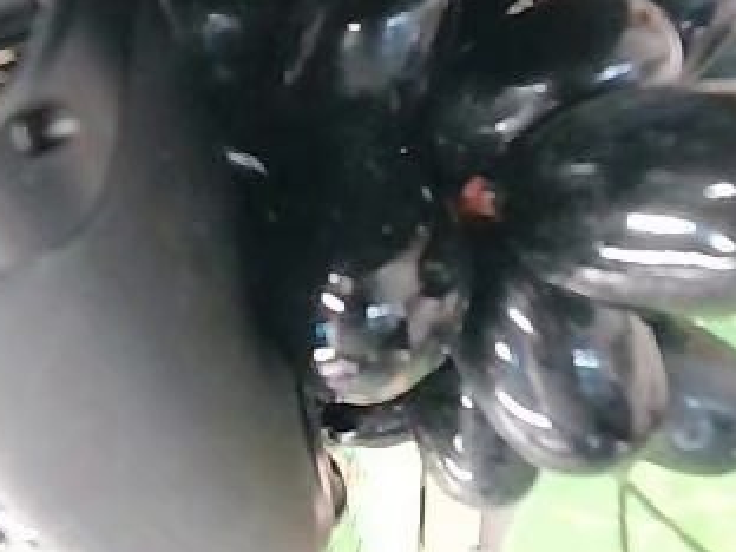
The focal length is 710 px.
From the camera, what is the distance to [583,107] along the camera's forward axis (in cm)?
7.2

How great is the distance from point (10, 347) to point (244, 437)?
0.090 feet

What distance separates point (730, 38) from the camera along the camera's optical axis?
95 millimetres

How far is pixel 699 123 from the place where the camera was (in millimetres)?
68

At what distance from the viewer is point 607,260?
71mm

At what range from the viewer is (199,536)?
3.12 inches

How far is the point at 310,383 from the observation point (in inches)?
3.05

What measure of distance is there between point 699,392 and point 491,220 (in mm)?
33

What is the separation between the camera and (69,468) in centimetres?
6.8

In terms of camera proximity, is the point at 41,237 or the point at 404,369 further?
the point at 404,369

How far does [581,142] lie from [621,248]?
0.035ft

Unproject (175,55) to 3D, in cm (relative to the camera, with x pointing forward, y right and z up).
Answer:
(6.5, -1.8, 2.1)

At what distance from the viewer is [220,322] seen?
0.070 metres

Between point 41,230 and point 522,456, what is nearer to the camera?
point 41,230

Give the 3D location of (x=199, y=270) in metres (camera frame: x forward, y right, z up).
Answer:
(0.066, -0.016, 0.001)

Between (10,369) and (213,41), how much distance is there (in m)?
0.040

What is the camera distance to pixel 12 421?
2.45 inches

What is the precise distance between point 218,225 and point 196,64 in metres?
0.019

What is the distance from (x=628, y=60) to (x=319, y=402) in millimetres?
50

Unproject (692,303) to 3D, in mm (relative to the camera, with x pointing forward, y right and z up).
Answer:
(71, 29, -2)
